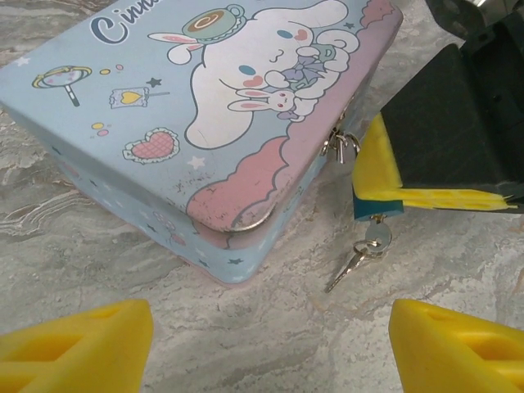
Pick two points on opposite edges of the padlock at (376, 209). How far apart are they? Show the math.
Physical span ≈ 2.0 cm
Endpoints: (353, 205), (398, 214)
Span in the image = √((398 − 353)² + (214 − 205)²) = 46 px
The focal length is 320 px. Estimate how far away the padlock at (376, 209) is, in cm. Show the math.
Distance = focal length × physical span ÷ span in the image = 320 × 2.0 ÷ 46 = 13.9 cm
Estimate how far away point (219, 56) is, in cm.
14.2
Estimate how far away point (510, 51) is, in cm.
9.4
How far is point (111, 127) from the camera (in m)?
0.12
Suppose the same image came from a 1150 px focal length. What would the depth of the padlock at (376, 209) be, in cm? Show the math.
Distance = focal length × physical span ÷ span in the image = 1150 × 2.0 ÷ 46 = 50.0 cm
